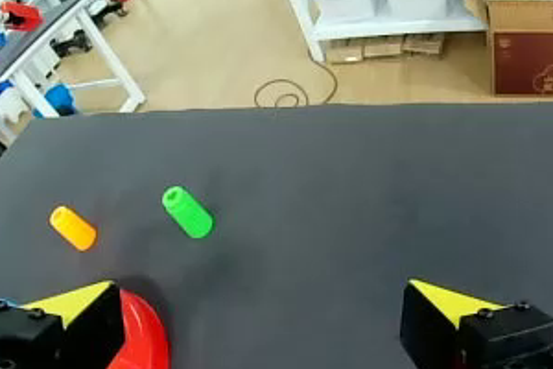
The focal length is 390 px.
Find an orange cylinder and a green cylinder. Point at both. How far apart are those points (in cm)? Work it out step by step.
Orange cylinder: at (69, 224), depth ~ 41.0 cm
Green cylinder: at (179, 202), depth ~ 34.7 cm
Offset in the image plane ~ 16.1 cm
Depth offset = 41.0 - 34.7 = 6.3 cm
Straight-line distance = sqrt(offset in the image plane**2 + depth offset**2) = sqrt(16.1**2 + 6.3**2) = 17.3 cm
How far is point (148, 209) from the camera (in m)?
0.434
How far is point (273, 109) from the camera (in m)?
0.452
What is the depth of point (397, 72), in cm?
156.7
